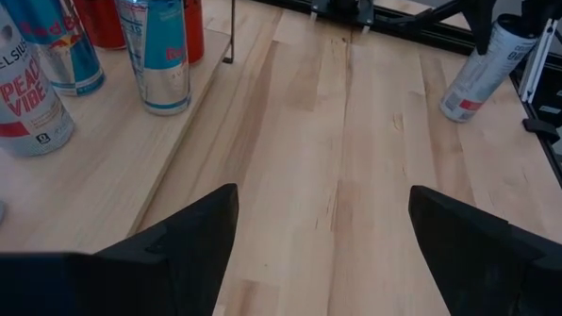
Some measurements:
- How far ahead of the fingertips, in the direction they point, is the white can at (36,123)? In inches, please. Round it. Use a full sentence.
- In the pointing direction, the distance still to close between the jaws and the white can at (36,123) is 6 inches.
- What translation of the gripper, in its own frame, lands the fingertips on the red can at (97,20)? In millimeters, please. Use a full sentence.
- In the end effector's own frame, reaching the red can at (97,20) takes a move of 244 millimeters left, 76 millimeters up and 271 millimeters forward.
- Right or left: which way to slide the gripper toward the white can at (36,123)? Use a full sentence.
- Relative to the end effector, the white can at (36,123) falls on the left.
